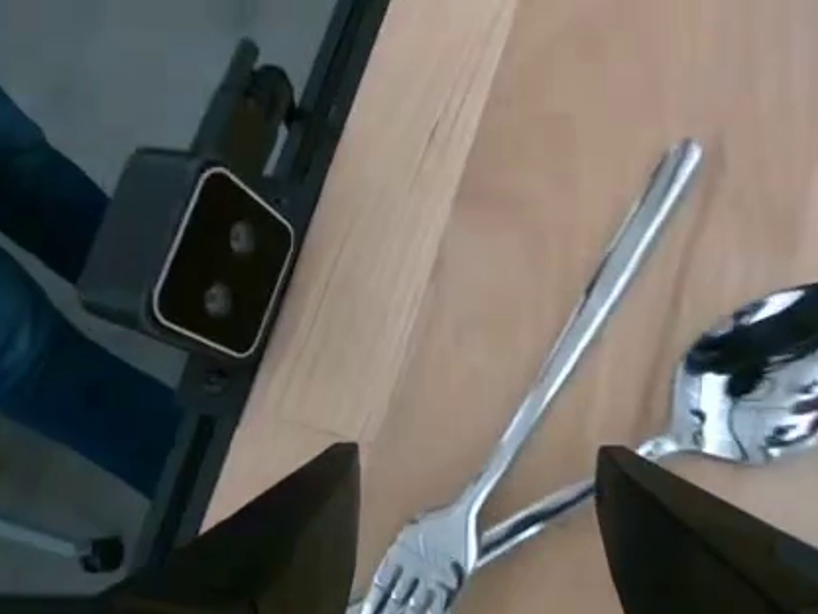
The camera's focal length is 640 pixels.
[request] I'm teleoperating. How do I nudge the gripper in its own frame to get to the spoon at (783, 372)?
[reply] Along the gripper's own axes, the spoon at (783, 372) is offset from the fingertips by 71 mm right, 2 mm up and 36 mm forward.
[request] I'm teleoperating. How do I nudge the gripper in its own frame to get to the fork at (433, 553)?
[reply] Along the gripper's own axes, the fork at (433, 553) is offset from the fingertips by 8 mm left, 48 mm down and 38 mm forward.
[request] I'm teleoperating. How do I nudge the gripper in its own frame to get to the long handle at (679, 166)?
[reply] Along the gripper's own axes, the long handle at (679, 166) is offset from the fingertips by 58 mm right, 44 mm up and 81 mm forward.
